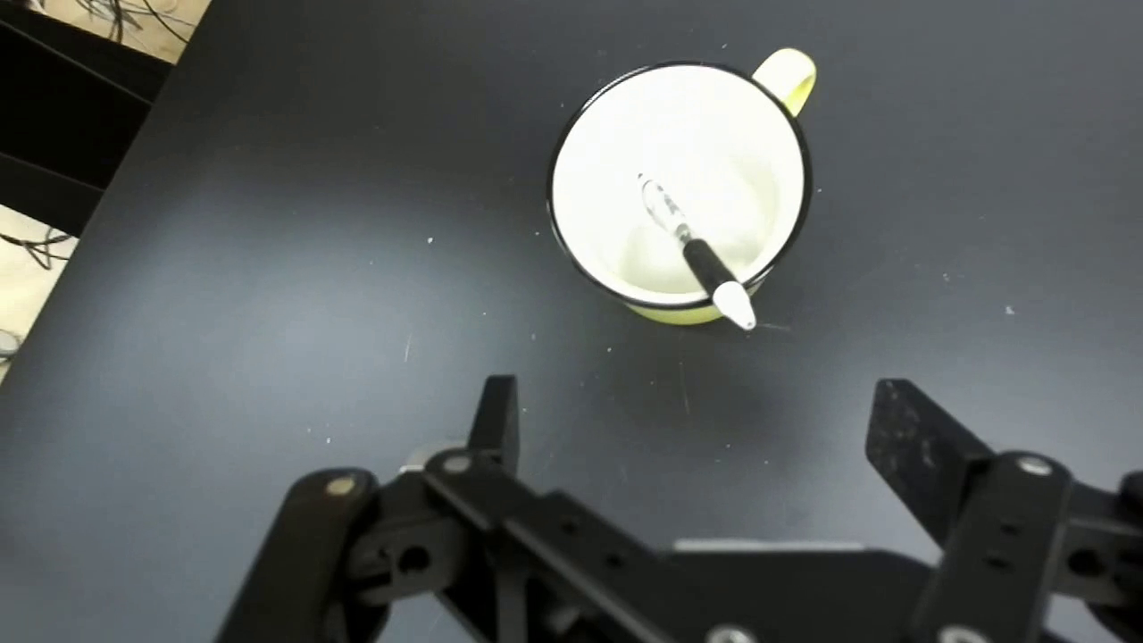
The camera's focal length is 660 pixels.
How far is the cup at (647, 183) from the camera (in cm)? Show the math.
True span ≈ 9.6 cm
Opposite edges: (548, 179), (811, 190)
Span in pixels = √((811 - 548)² + (190 - 179)²) = 263 px
Distance = focal length · true span / span in pixels = 660 · 9.6 / 263 = 24.1 cm
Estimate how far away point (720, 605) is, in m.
0.074
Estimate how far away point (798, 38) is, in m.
0.327
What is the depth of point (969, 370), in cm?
29.0
